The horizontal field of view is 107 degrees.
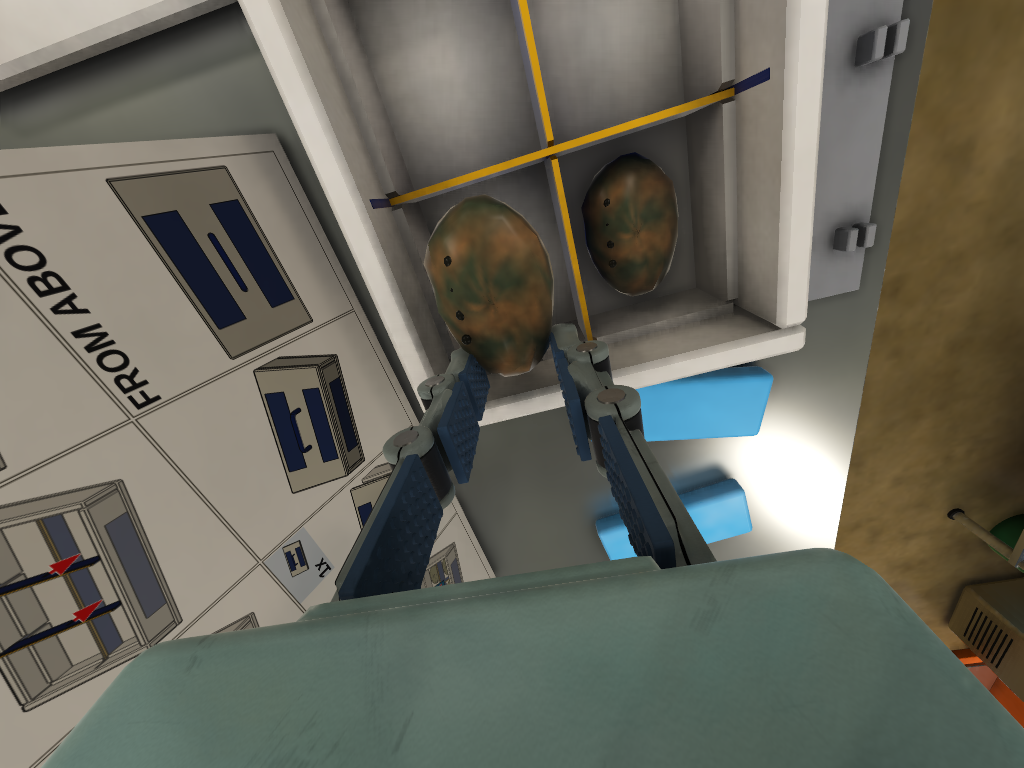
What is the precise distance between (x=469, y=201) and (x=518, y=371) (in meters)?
0.076

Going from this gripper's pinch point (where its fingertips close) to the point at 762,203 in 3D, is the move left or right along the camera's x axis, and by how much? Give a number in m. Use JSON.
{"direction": "right", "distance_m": 0.112}

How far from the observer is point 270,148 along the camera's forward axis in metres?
0.223

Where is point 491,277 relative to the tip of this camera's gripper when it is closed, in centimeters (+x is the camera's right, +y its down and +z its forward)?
(-1.1, -3.9, -1.8)

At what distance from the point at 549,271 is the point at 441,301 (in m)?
0.048

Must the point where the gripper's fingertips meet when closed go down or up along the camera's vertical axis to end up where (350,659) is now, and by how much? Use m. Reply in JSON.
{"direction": "down", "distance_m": 0.035}

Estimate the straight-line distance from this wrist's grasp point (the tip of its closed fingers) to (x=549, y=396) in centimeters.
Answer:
3.7

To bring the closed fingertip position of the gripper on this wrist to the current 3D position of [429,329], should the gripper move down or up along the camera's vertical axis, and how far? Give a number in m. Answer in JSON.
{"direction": "up", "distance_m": 0.027}

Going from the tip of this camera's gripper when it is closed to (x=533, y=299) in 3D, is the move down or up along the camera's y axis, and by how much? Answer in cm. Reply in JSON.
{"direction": "up", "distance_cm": 3.2}

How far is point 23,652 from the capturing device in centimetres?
14.8

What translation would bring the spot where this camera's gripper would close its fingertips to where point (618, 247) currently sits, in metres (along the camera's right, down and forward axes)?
(0.059, -0.076, 0.049)

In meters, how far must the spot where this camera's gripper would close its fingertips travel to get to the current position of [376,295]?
0.076

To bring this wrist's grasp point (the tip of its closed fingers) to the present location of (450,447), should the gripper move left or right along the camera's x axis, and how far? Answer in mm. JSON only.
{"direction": "left", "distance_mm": 23}

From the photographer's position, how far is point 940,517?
1.481m

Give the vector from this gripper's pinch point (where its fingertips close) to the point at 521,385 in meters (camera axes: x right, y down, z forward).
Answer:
(0.003, 0.004, 0.041)

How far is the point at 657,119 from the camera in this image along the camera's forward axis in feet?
0.583

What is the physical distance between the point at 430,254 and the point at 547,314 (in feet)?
0.180

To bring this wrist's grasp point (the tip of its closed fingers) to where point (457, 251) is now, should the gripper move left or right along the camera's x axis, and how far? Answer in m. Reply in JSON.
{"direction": "left", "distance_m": 0.024}

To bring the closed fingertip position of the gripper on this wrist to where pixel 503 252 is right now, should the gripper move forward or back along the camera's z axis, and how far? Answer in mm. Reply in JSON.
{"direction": "back", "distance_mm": 20}

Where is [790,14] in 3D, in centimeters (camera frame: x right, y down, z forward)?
(9.9, -13.1, 13.4)
